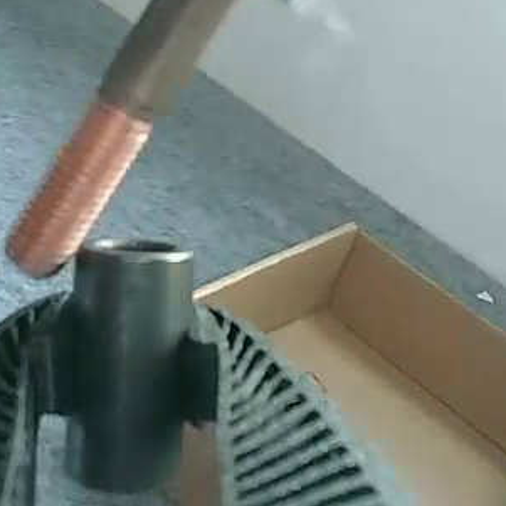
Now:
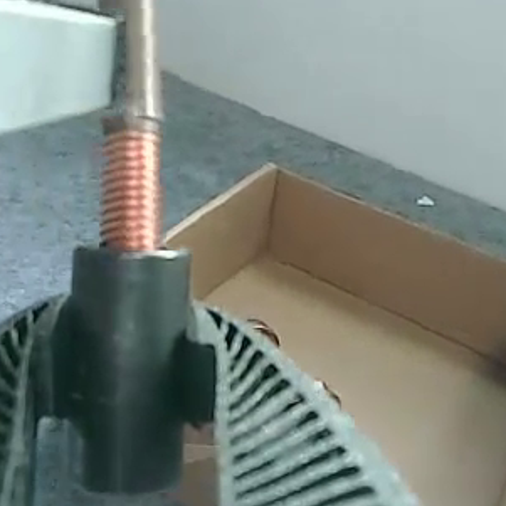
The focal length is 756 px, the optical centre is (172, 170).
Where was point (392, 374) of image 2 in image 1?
[431, 462]
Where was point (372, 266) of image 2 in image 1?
[431, 349]
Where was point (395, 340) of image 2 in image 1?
[439, 429]
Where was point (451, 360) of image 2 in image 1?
[491, 463]
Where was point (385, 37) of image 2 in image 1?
[483, 126]
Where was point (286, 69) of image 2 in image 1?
[373, 132]
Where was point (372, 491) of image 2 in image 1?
on the gripper
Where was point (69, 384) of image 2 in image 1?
on the gripper
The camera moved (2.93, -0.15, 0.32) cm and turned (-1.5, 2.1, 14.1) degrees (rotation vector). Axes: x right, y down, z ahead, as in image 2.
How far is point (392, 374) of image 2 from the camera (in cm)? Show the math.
In image 1: (431, 462)
Lens distortion: small
Without the rotation = (431, 462) rotated by (1.5, -2.1, -14.1) degrees = (458, 369)
Disparity in x = 458 - 392 = 66 px
Pixels from centre = 458 - 172 = 286 px
Depth = (focal length * move right - pixels from centre * move ahead) / disparity = (756 * 2.93 - 286 * 0.32) / 66 = (2215.08 - 91.52) / 66 = 2123.56 / 66 = 32.2 cm
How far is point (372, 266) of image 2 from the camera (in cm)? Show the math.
In image 1: (431, 349)
Lens distortion: small
Without the rotation = (431, 349) rotated by (1.5, -2.1, -14.1) degrees = (432, 263)
Disparity in x = 432 - 372 = 60 px
Pixels from centre = 432 - 172 = 260 px
Depth = (focal length * move right - pixels from centre * move ahead) / disparity = (756 * 2.93 - 260 * 0.32) / 60 = (2215.08 - 83.2) / 60 = 2131.88 / 60 = 35.5 cm
